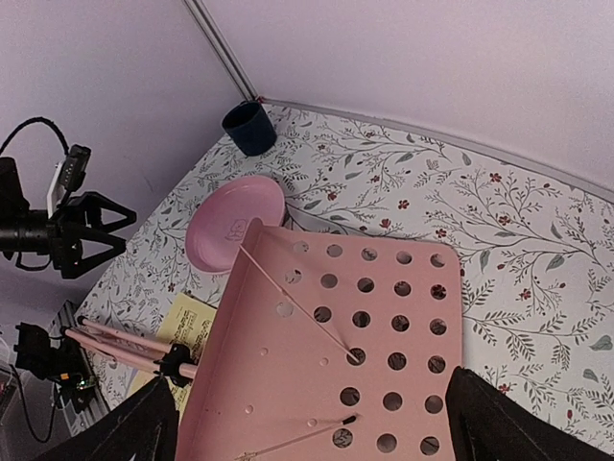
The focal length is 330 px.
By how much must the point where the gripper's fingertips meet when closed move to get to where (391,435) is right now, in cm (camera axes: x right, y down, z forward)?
(7.8, 14.6, 17.0)

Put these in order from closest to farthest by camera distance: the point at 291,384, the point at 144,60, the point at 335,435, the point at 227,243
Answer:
the point at 335,435, the point at 291,384, the point at 227,243, the point at 144,60

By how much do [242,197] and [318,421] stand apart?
412 millimetres

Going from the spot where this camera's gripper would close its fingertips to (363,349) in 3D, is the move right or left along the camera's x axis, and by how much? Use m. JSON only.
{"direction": "right", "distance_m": 0.055}

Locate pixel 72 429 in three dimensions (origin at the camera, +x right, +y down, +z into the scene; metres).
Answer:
(-0.460, 0.392, 0.437)

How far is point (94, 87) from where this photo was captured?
1.832ft

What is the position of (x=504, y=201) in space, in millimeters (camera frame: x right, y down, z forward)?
(269, -37, 395)

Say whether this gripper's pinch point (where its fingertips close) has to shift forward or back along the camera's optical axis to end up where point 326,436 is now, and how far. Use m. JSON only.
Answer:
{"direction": "forward", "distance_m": 0.175}

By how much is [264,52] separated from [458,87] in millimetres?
441

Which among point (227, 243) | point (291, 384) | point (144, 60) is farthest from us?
point (144, 60)

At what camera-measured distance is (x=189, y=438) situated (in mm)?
265

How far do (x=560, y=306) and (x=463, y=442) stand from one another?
324 mm

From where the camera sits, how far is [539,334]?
288mm

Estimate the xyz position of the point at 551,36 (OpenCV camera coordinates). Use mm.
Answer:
(284, -224, 263)

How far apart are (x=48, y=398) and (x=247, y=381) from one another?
601 millimetres

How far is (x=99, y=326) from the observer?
49.8 cm

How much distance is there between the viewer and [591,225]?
0.320 meters

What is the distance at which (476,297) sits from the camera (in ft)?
1.129

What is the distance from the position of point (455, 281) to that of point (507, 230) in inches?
4.13

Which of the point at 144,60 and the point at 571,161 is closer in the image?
the point at 571,161

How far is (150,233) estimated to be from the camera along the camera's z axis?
65.9cm

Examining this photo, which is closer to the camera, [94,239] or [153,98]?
[94,239]

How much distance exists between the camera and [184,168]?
803 millimetres

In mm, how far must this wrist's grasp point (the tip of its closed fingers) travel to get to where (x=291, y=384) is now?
236

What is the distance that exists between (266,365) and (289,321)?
0.055 meters

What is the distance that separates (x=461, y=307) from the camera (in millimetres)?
345

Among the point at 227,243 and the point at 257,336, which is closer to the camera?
the point at 257,336
